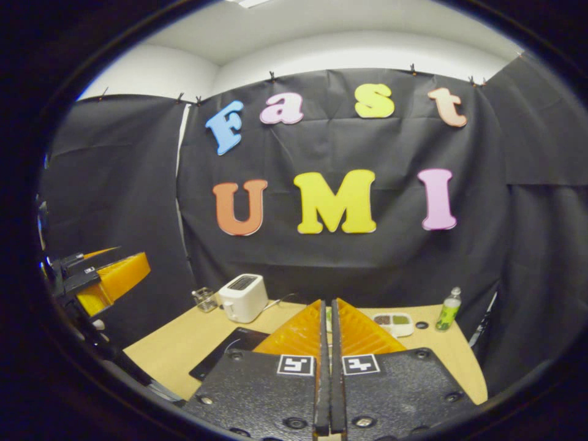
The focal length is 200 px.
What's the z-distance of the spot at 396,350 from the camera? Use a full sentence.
The spot at 396,350 lies at roughly 6.7 cm from the camera.
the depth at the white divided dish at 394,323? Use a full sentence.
The z-distance from the camera to the white divided dish at 394,323 is 57.1 cm.
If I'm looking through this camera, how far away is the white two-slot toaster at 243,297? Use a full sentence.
From the lens, the white two-slot toaster at 243,297 is about 66.7 cm away.
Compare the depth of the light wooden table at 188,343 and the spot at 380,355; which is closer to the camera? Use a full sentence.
Of the light wooden table at 188,343 and the spot at 380,355, the shallower in depth is the spot at 380,355.
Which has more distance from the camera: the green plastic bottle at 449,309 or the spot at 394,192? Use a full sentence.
Seen from the camera, of the spot at 394,192 and the green plastic bottle at 449,309 the further one is the spot at 394,192.
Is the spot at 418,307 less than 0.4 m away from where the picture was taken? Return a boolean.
false
